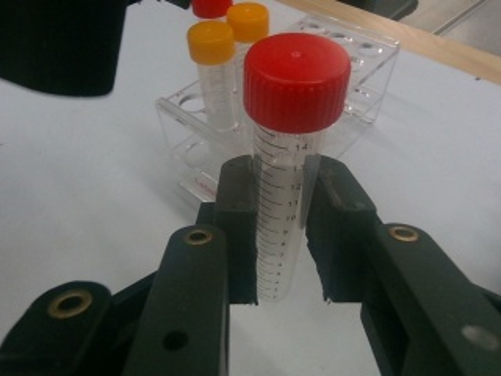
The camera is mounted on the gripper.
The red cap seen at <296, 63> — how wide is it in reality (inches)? That'd be about 0.7 inches.
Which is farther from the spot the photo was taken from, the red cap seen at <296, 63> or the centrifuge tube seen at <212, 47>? The centrifuge tube is farther.
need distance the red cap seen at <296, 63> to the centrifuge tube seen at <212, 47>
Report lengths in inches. Approximately 3.9 inches.
